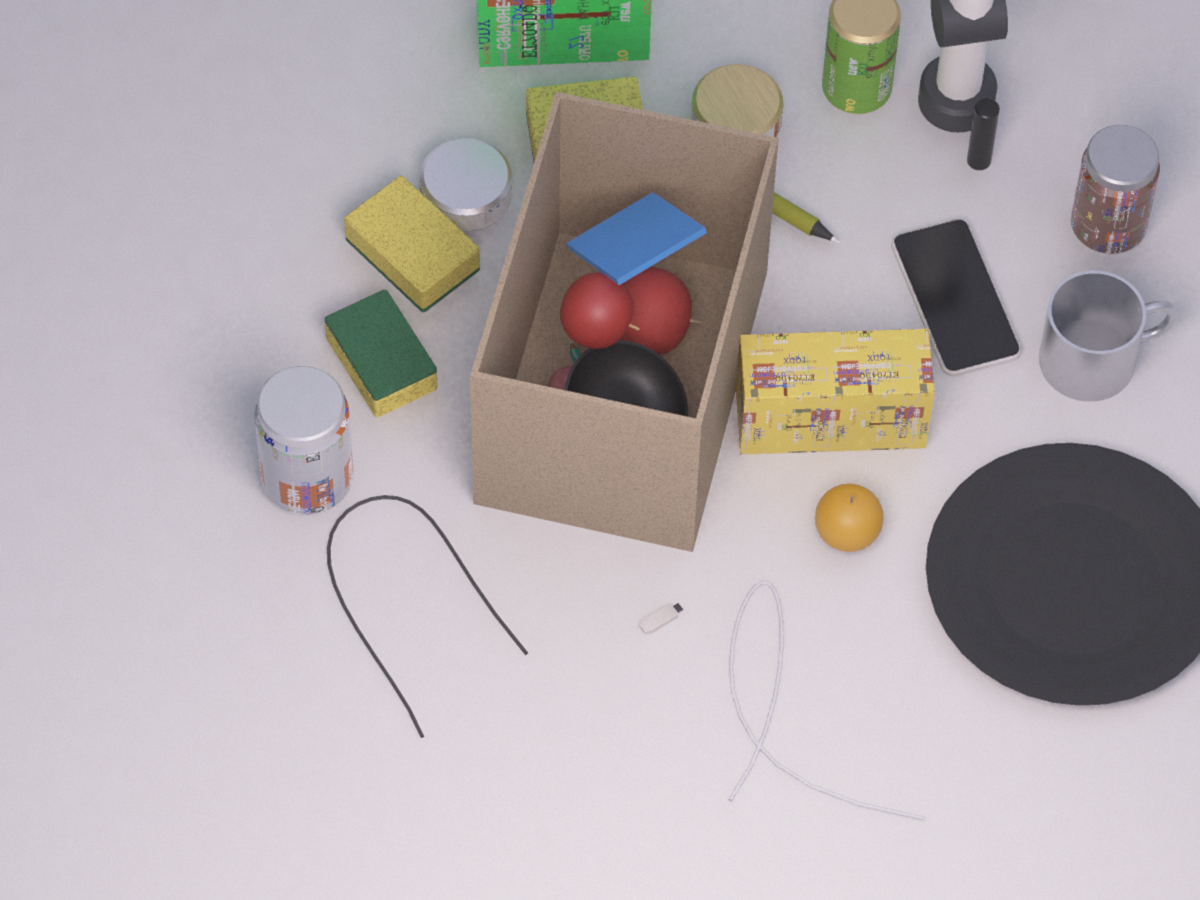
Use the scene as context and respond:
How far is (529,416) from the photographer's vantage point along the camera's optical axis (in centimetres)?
373.4

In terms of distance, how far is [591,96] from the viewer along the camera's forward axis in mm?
4064

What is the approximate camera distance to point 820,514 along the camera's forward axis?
3841mm

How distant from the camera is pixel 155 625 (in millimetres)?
3825

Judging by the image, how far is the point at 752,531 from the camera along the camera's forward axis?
388.0cm

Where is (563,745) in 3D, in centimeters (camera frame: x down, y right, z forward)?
(25.4, -3.1, 377.2)

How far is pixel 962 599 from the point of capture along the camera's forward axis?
3836mm

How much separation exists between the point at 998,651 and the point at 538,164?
0.581 meters

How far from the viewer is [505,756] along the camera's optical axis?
148.26 inches

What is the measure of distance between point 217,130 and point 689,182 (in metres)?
0.475

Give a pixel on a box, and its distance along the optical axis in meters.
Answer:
(834,391), 3.838 meters

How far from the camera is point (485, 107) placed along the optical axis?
410.4cm

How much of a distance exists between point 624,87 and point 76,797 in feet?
2.798

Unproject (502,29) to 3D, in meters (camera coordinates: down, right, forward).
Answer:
(-0.390, -0.091, 4.076)

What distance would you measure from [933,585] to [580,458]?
13.15 inches
